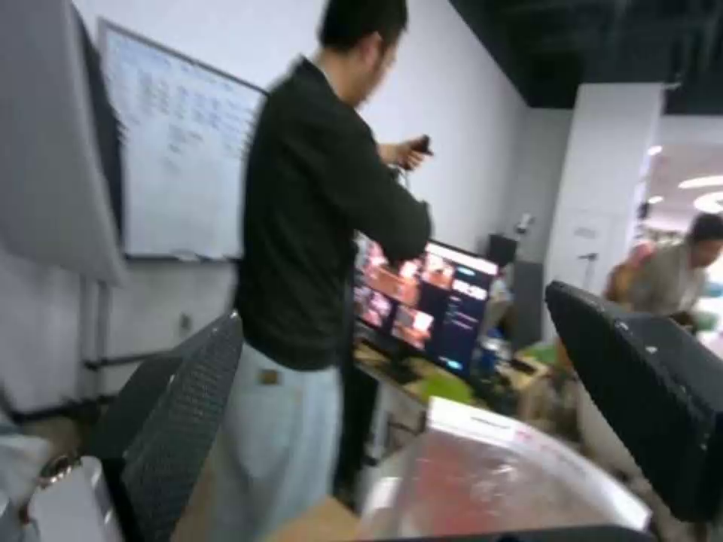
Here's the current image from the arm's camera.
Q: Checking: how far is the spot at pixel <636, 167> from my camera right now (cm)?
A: 426.0 centimetres
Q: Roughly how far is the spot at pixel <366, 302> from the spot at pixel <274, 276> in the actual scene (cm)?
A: 77.6 centimetres
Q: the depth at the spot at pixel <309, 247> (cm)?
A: 84.4 centimetres
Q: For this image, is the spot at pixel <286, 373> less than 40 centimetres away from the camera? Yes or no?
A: No
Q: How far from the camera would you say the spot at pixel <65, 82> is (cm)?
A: 99.3 centimetres
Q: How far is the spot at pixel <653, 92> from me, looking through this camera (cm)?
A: 422.6 centimetres
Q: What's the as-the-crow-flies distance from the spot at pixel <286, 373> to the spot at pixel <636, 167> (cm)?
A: 491.5 centimetres
